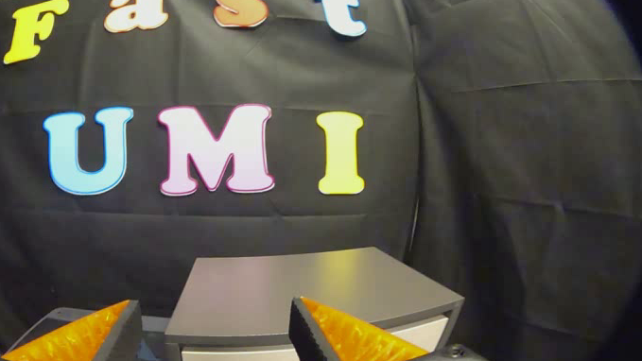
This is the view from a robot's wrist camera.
Q: closest to cam between the spot at pixel column 429, row 177 and the spot at pixel column 289, row 211?
A: The spot at pixel column 289, row 211
Q: closest to cam between the spot at pixel column 173, row 80 and the spot at pixel column 426, row 143?
A: The spot at pixel column 173, row 80
Q: closest to cam between the spot at pixel column 400, row 288 and the spot at pixel column 4, row 179?
A: The spot at pixel column 400, row 288
Q: What's the distance from my viewpoint to the spot at pixel column 74, row 126?
A: Around 742 mm
Q: Say how far the spot at pixel column 426, row 143 is from the spot at pixel column 74, row 126.
A: Around 1250 mm
